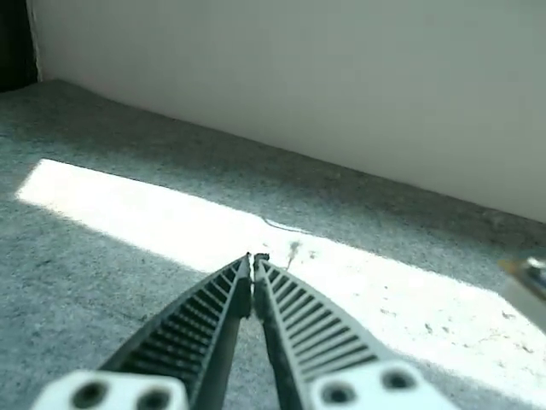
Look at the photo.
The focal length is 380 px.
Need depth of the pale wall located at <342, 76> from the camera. In this image, the depth of the pale wall located at <342, 76> is roughly 421 millimeters.
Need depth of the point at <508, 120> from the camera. In this image, the depth of the point at <508, 120> is roughly 395 millimeters.
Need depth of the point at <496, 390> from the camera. In this image, the depth of the point at <496, 390> is roughly 247 millimeters.
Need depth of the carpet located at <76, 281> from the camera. In this image, the depth of the carpet located at <76, 281> is roughly 266 millimeters.
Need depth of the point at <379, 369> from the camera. In this image, the depth of the point at <379, 369> is roughly 75 millimeters.
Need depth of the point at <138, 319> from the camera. In this image, the depth of the point at <138, 319> is roughly 249 millimeters.
